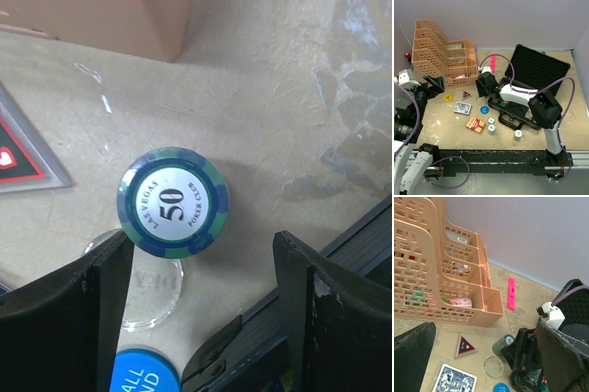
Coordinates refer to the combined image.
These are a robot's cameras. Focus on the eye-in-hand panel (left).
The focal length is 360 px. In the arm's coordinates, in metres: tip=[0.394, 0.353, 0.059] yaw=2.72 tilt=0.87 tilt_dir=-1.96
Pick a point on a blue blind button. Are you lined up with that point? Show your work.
Blue blind button: at (144, 375)
Going straight down, the gripper lands at: (202, 238)
Error right in the image: about -0.034 m
Error up in the image: about -0.083 m
Image right, in the arm's axes = (cos(yaw), sin(yaw)) = (cos(2.72), sin(2.72)) = (-0.912, 0.409)
Image up, in the arm's axes = (-sin(yaw), cos(yaw)) = (-0.409, -0.912)
Move = error right * image right + error up * image up = -0.034 * (-0.912, 0.409) + (-0.083) * (-0.409, -0.912) = (0.065, 0.062) m
New position = tip + move = (0.394, 0.353) + (0.065, 0.062) = (0.459, 0.415) m
Distance to move = sqrt(0.065^2 + 0.062^2) = 0.090 m
Lined up (within 0.02 m)? 0.090 >= 0.02, so no
